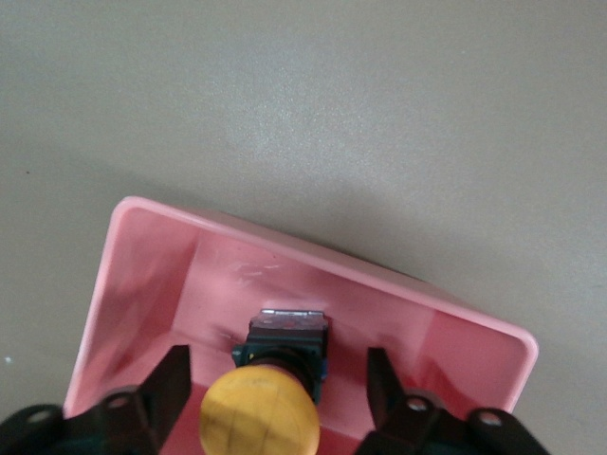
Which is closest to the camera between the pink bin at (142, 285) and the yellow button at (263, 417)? yellow button
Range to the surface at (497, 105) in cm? 17.4
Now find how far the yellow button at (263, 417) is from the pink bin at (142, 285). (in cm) 7.2
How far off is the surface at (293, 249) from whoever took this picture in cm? 12.4
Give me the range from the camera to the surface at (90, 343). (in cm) 12.4
